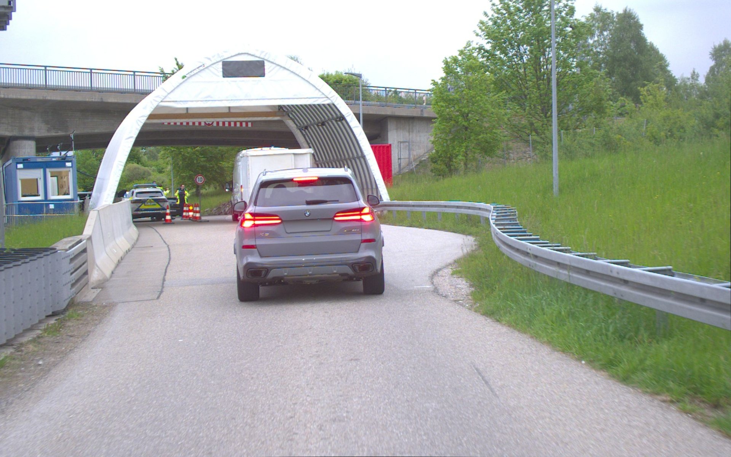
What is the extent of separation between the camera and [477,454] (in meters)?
7.55

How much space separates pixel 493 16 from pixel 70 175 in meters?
23.4

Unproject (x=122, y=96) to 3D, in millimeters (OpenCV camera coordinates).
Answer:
(-12161, -6377, 65865)

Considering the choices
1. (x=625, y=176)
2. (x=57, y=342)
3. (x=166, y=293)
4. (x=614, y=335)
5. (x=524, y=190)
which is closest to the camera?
(x=614, y=335)

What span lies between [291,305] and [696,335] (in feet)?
26.1

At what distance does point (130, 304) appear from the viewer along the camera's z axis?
18.4 metres

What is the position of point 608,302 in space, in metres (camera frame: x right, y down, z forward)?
(2.32, 0.73, 12.29)

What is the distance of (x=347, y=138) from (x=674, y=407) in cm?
4571

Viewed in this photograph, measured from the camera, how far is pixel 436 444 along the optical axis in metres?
7.82

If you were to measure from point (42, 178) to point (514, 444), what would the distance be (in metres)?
45.1

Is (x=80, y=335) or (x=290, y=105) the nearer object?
(x=80, y=335)

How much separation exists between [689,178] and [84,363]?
604 inches

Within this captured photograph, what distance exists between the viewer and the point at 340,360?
38.9 feet

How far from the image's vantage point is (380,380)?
10.6 meters

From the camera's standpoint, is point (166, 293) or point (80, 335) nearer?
point (80, 335)

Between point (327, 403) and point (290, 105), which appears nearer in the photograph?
point (327, 403)

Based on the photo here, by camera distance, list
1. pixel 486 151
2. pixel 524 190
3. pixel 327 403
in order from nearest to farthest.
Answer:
pixel 327 403 < pixel 524 190 < pixel 486 151

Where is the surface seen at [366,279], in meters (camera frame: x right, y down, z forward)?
(0.05, 0.70, 16.42)

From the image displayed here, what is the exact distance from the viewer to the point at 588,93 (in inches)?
2528

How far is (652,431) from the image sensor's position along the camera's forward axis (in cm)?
786

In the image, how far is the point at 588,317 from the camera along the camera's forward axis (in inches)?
482

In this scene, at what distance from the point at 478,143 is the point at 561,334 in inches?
1879

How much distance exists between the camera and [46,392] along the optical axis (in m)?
10.8
